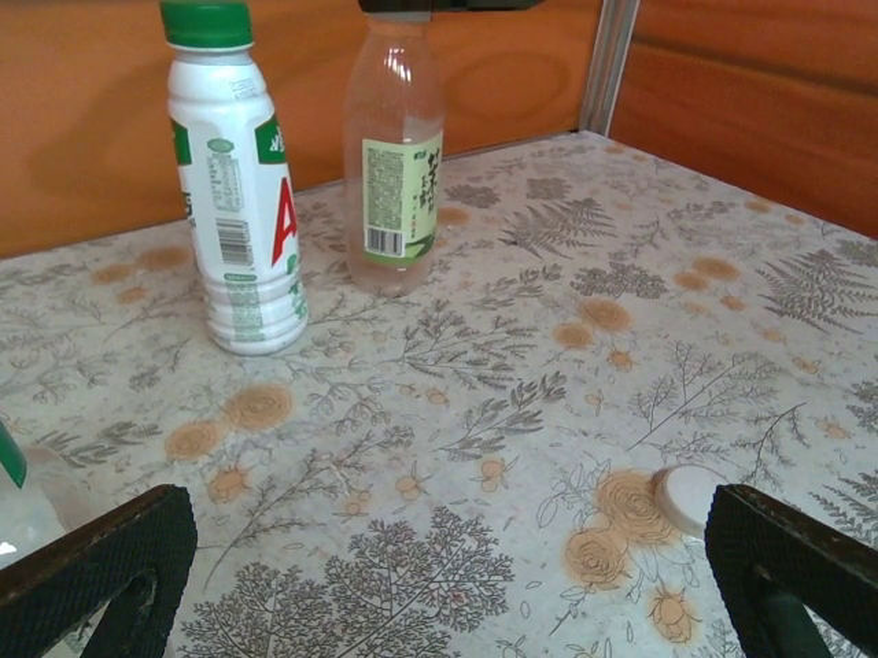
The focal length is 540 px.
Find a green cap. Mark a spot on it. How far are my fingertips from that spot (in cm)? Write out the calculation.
Where the fingertips would meet: pixel (449, 512), depth ≈ 9.6 cm
Green cap: pixel (196, 23), depth ≈ 24.2 cm
Forward = object depth - fingertip depth = 24.2 - 9.6 = 14.6 cm
Right of the fingertips ≈ -11.3 cm
Down from the fingertips ≈ -17.2 cm
Distance = sqrt(forward^2 + right^2 + down^2) = sqrt(14.6^2 + (-11.3)^2 + (-17.2)^2) = 25.2 cm
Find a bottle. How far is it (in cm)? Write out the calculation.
Position in the image: (229, 151)
Opposite edges: (182, 184), (286, 164)
Size in pixels = sqrt((286 - 182)^2 + (184 - 164)^2) = 106 px
Real size ≈ 5.5 cm
Distance = focal length * real size / size in pixels = 540 * 5.5 / 106 = 28.0 cm
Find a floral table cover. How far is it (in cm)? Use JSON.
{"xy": [419, 483], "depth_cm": 28.2}
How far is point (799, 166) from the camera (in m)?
0.613
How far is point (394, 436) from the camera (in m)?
0.306
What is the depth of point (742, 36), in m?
0.622
